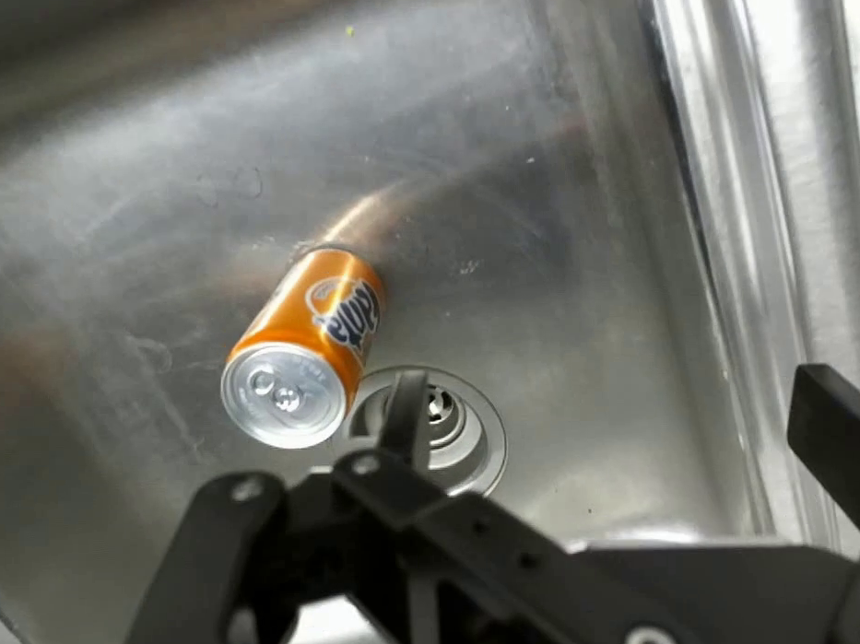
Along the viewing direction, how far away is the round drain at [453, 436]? 44.8 cm
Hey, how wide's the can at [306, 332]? 5.4 cm
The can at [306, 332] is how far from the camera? 28.7 cm
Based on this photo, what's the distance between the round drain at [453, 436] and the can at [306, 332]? 18.5 cm
